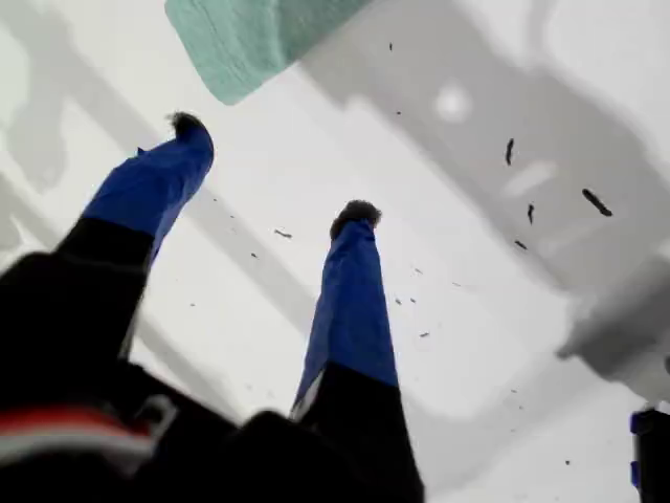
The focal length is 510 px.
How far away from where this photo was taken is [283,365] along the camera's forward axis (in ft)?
1.146

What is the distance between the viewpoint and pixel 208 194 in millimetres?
287

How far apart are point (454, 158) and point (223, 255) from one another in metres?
0.156

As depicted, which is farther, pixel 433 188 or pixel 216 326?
pixel 216 326

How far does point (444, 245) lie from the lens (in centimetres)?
24.4

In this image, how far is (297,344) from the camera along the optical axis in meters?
0.330

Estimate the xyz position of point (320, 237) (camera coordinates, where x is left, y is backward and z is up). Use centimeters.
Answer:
(0.6, -27.2, 0.8)

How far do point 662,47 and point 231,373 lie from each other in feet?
1.048

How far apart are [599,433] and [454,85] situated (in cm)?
19.8

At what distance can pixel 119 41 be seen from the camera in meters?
0.253

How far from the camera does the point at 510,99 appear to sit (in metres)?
0.195

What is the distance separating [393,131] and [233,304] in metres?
0.168

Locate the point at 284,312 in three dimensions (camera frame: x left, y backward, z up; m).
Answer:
(0.030, -0.319, -0.038)

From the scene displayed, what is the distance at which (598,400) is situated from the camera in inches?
10.22

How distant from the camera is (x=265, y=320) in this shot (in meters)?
0.330

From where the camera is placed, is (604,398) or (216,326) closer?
(604,398)

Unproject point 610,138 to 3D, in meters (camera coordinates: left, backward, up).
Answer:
(-0.102, -0.189, 0.041)

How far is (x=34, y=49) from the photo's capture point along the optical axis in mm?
280

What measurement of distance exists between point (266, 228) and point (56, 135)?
0.144 meters

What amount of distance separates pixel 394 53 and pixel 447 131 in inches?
1.48

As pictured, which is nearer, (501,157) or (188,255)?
(501,157)
